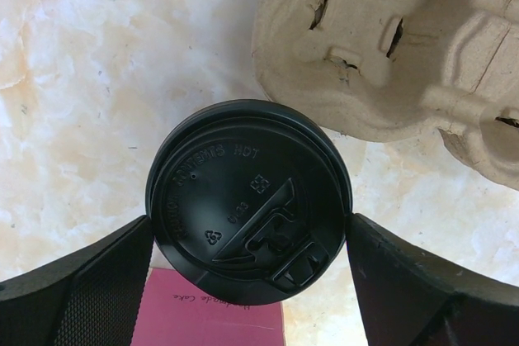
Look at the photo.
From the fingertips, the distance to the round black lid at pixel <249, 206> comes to 0.8cm.
